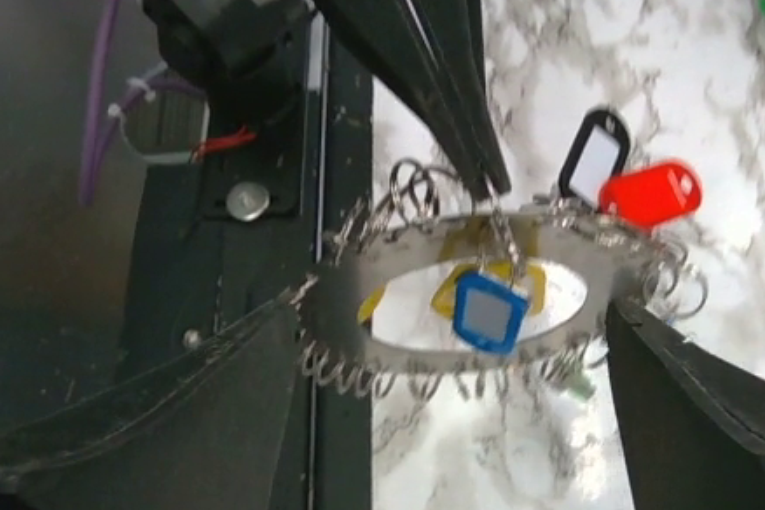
**Question:** Which edge of the image, left or right, should be trimmed inward to remove the blue tag at (489, 313) while keeping the red tag at (648, 196)?
**Answer:** Left.

**Question:** Printed on a clear overhead transparency and flipped over, which side of the blue tag at (489, 313) would the red tag at (648, 196) show up on, right or left?
**Answer:** Left.

